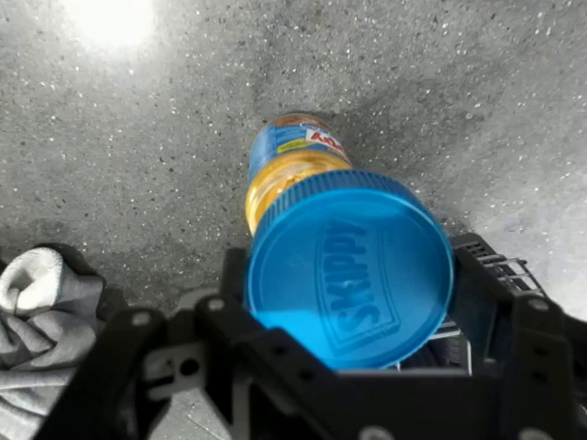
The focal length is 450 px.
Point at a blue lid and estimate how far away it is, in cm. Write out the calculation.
Location: (351, 275)
Edges: (266, 212), (440, 323)
Apparent size = √((440 − 266)² + (323 − 212)²) = 206 px
Real size ≈ 7.2 cm
Depth = focal length × real size / apparent size = 450 × 7.2 / 206 = 15.7 cm
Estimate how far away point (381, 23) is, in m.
0.319
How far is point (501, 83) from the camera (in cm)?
33.7
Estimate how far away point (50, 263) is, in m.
0.385
